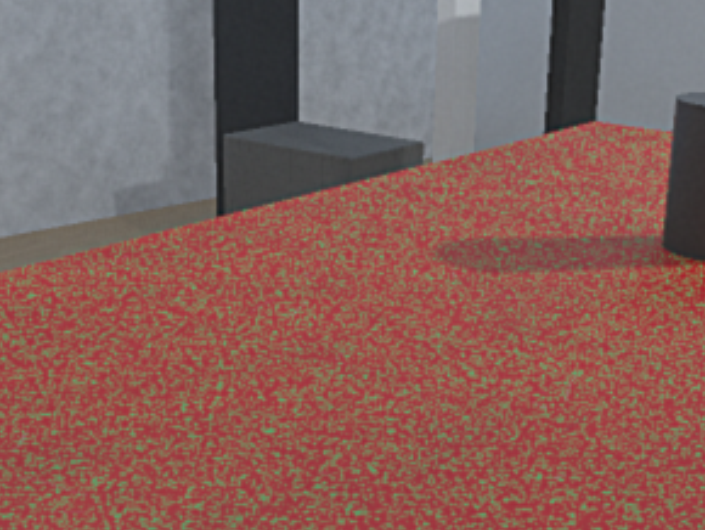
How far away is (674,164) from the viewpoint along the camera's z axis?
660mm

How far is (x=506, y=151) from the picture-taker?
3.089 ft

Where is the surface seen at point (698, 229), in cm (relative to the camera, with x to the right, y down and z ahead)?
(18.8, -1.9, 65.1)

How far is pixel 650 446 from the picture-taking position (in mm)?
424

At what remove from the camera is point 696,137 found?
25.27 inches

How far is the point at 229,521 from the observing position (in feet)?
1.214

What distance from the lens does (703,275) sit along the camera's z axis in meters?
0.627

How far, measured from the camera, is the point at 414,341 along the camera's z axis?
0.525m

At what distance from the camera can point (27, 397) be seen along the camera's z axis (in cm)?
46.1

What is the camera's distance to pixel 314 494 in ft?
1.270
